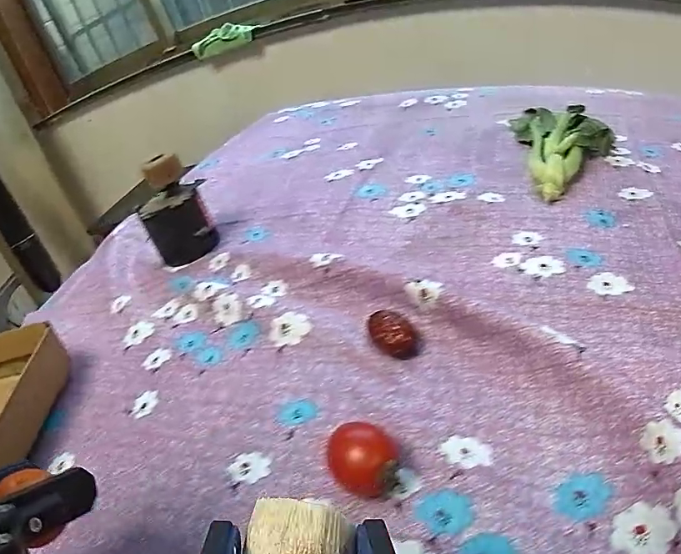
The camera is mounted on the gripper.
Tell me by how much the point at x=431, y=9 is farther from the camera than the point at x=43, y=427.
a) 22.7 centimeters b) 85.5 centimeters c) 11.7 centimeters d) 44.0 centimeters
b) 85.5 centimeters
Tell me by how much the point at x=152, y=35 is farther from the camera than the point at x=25, y=518.
a) 722.4 centimeters b) 334.5 centimeters c) 71.7 centimeters d) 154.9 centimeters
d) 154.9 centimeters
Tell me by how much the point at x=310, y=110 is farther from the camera than the point at x=314, y=452.
a) 107.7 centimeters b) 72.8 centimeters c) 49.1 centimeters d) 159.4 centimeters
c) 49.1 centimeters
I'd like the distance from the camera to the point at x=97, y=480.
a) 16.5 centimeters b) 11.2 centimeters c) 24.3 centimeters
c) 24.3 centimeters
What is the direct line distance between the point at x=314, y=452 and the point at x=97, y=480?
a) 7.6 centimeters b) 12.7 centimeters
b) 12.7 centimeters
